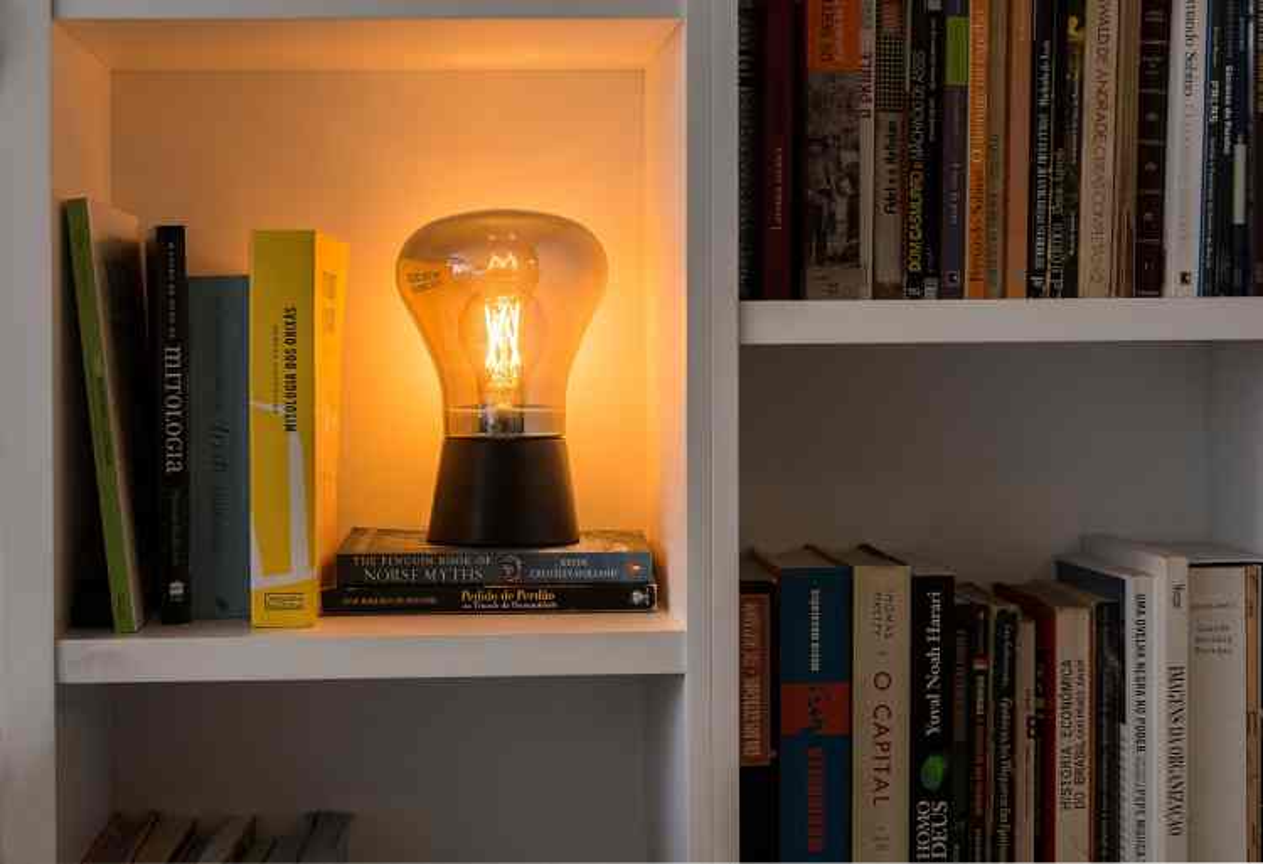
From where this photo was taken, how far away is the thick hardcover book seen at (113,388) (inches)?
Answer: 51.2 in
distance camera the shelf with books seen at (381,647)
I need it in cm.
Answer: 128.6 cm
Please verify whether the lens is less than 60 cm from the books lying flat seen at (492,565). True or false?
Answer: false
